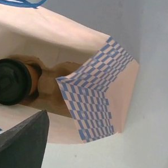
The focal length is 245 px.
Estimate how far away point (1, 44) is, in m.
0.498
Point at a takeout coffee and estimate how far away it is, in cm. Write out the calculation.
Pixel: (9, 82)
Edge pixels: (9, 105), (14, 59)
Size in pixels = √((14 - 9)² + (105 - 59)²) = 46 px
Real size ≈ 8.6 cm
Depth = focal length · real size / size in pixels = 245 · 8.6 / 46 = 45.8 cm
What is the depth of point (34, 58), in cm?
50.8
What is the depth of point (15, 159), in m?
0.097
